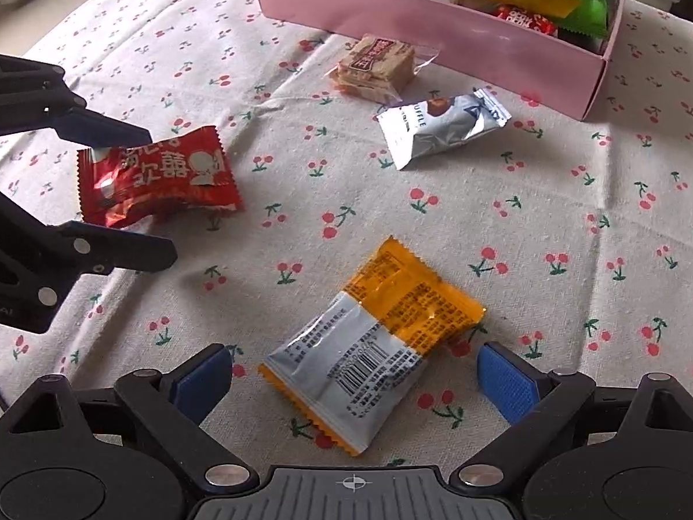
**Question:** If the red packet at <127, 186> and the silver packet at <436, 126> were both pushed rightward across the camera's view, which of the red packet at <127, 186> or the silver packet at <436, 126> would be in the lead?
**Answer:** The silver packet

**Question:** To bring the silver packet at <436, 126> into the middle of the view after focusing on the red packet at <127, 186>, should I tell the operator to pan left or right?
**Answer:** Right

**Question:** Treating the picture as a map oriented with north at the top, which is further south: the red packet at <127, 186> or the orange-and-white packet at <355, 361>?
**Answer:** The orange-and-white packet

